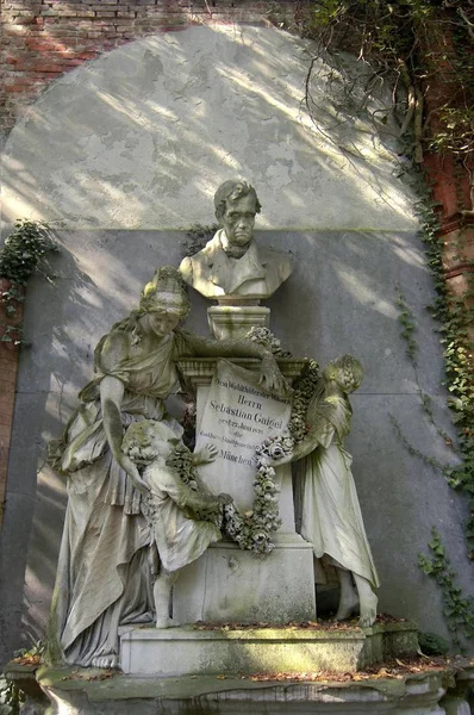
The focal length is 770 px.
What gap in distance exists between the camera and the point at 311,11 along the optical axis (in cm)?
794

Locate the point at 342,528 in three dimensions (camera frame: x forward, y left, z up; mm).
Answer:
(5188, -707, -1147)

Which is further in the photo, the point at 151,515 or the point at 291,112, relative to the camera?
the point at 291,112

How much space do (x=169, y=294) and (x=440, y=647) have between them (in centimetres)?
356

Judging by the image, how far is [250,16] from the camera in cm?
803

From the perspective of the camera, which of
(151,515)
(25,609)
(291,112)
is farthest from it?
(291,112)

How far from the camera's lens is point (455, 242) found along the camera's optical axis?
23.9ft

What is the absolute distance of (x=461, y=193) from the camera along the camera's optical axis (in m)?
7.38

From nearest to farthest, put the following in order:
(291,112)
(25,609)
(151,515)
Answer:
(151,515) → (25,609) → (291,112)

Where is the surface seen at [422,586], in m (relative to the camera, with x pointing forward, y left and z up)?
(6.50, -1.56, -1.93)

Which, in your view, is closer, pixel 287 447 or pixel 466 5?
pixel 287 447

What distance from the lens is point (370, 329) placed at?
720 centimetres

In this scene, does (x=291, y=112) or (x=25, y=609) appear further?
(x=291, y=112)

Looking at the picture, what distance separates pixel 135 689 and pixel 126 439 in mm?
1445

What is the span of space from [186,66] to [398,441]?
4297 mm

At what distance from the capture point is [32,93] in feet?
25.4

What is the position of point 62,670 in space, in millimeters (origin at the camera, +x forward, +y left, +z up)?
(4742, 1071, -1918)

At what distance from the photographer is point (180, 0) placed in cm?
805

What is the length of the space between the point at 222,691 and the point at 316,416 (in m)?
1.99

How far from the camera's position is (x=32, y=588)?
6391 mm

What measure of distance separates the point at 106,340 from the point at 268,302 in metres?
2.15

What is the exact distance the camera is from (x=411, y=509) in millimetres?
6691

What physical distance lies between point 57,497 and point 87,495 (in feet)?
4.82
